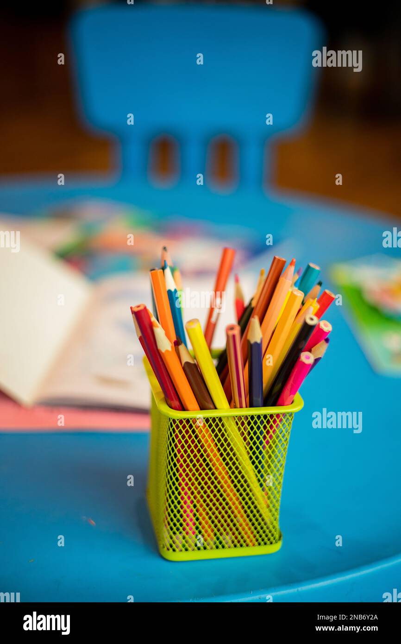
If I drew a straight line from the orange pencil at pixel (260, 314) to the yellow pencil at pixel (224, 404), how long would it be? Report lengths in cm. Leave out the unit.
7.0
The yellow pencil at pixel (224, 404): less than 130 cm from camera? Reply YES or NO.
YES.
the camera and the blue pencil at pixel (255, 395) less than 44 cm apart? Reply YES or NO.
NO.
The green mesh pencil holder is how far from the camera? Report lengths in cm. Leave out the unit.
73.0
Looking at this photo, what's the depth of the red pencil at pixel (155, 355)? Report lengths in cm. Leave out the unit.
70.8
Is the camera closer to pixel (379, 472) than to pixel (176, 351)? Reply YES or NO.
NO.
Guess how far the orange pencil at pixel (260, 314) is from the lens. Report lengths in cm. Leave out the unit.
74.6
